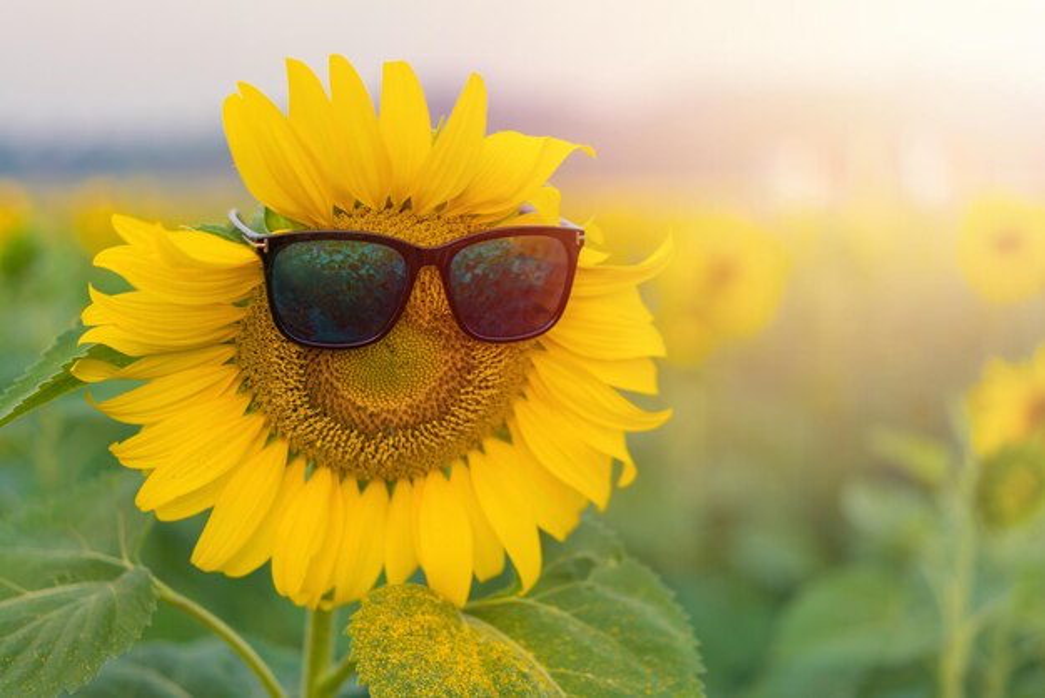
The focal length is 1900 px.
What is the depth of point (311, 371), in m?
0.878
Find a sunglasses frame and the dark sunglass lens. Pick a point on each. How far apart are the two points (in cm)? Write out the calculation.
Sunglasses frame: at (416, 266), depth ≈ 84.3 cm
Dark sunglass lens: at (336, 289), depth ≈ 83.8 cm
Offset across the image ≈ 3.7 cm
Depth offset = 84.3 − 83.8 = 0.5 cm
Straight-line distance = √(offset across the image² + depth offset²) = √(3.7² + 0.5²) = 3.7 cm
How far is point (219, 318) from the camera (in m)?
0.845
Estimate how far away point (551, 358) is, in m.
0.898
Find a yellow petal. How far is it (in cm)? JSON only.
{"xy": [181, 278], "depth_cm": 81.1}
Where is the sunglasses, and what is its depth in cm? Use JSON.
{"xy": [386, 276], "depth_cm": 84.5}
